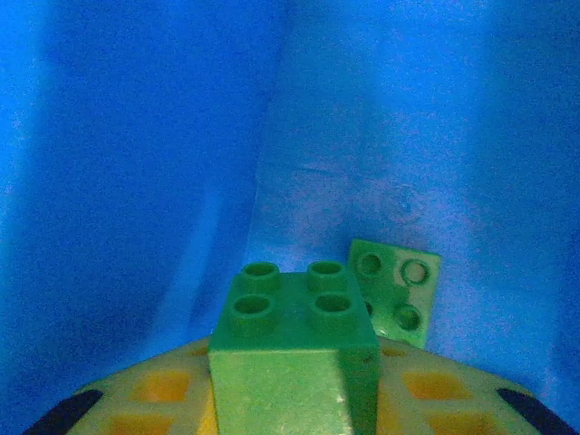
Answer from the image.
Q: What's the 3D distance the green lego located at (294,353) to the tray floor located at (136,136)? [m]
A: 0.053 metres.
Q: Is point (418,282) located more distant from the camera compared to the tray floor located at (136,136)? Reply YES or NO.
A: YES.
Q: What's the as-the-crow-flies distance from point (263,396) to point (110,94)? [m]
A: 0.062 metres.
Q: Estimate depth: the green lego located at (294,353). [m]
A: 0.063 metres.
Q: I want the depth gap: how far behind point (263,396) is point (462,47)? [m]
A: 0.078 metres.
